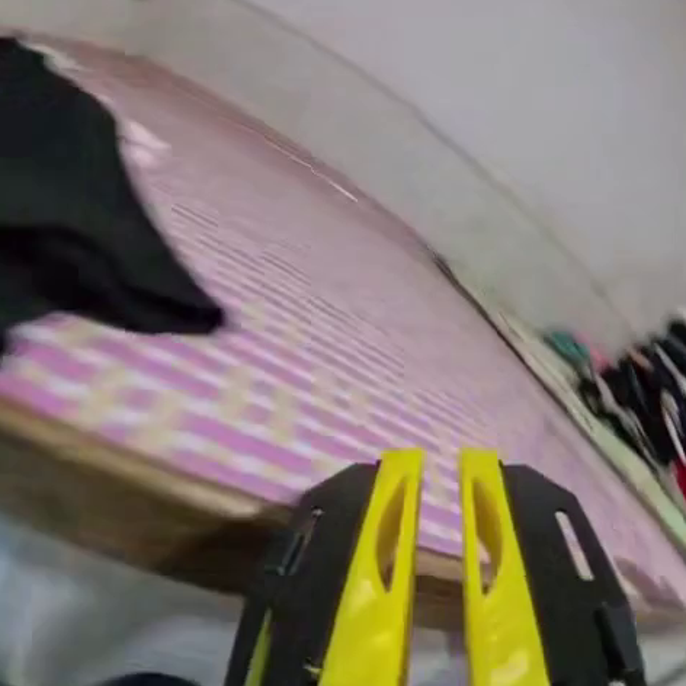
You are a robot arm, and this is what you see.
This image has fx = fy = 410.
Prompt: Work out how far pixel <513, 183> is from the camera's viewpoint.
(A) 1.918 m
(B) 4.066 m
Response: A

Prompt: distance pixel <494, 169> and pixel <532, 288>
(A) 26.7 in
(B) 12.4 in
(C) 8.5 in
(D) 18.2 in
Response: A

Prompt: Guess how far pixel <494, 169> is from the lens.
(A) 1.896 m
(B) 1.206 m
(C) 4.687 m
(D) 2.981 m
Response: A

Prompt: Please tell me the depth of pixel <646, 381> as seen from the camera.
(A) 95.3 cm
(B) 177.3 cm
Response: A

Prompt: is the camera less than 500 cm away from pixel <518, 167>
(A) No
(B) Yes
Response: B

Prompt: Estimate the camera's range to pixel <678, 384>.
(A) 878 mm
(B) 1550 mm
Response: A

